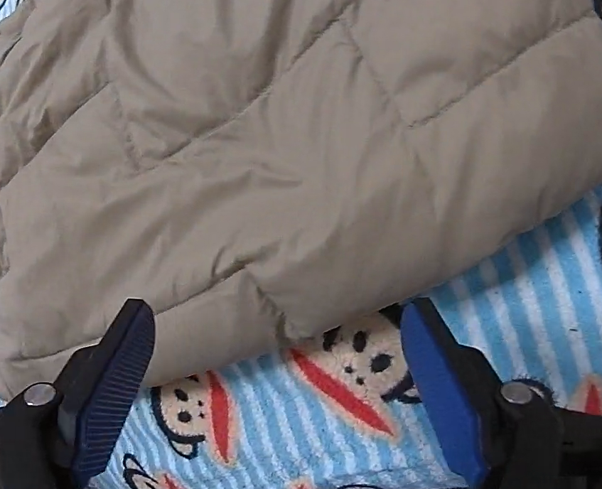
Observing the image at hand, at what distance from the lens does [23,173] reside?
0.897 ft

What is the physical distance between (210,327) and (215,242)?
3.9 cm

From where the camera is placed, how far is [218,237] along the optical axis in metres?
0.196

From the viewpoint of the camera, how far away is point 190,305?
0.660 ft

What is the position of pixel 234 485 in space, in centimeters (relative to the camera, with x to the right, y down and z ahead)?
(-4.0, 15.8, 25.0)

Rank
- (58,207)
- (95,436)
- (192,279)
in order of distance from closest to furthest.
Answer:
(95,436)
(192,279)
(58,207)

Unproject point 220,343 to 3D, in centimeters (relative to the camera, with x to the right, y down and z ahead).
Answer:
(-3.6, 4.6, 19.5)

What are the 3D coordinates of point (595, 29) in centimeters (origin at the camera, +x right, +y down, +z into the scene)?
(12.2, -8.2, 13.1)

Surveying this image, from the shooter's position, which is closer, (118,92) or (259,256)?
(259,256)

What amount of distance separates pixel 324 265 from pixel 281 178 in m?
0.041

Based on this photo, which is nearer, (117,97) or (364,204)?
(364,204)

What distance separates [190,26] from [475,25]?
14.4 cm

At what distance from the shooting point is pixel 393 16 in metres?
0.162

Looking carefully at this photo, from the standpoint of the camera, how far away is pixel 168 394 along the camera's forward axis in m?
0.268

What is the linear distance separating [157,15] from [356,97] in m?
0.142

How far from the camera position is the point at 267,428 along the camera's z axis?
23.4cm

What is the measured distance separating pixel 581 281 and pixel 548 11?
116 millimetres

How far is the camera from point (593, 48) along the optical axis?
13.3 cm

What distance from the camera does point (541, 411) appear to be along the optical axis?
7.1 cm

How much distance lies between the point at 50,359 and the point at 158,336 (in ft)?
0.426

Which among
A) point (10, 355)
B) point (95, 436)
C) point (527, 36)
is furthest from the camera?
point (10, 355)

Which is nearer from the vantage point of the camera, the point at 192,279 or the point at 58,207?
the point at 192,279

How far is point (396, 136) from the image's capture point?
6.50 inches
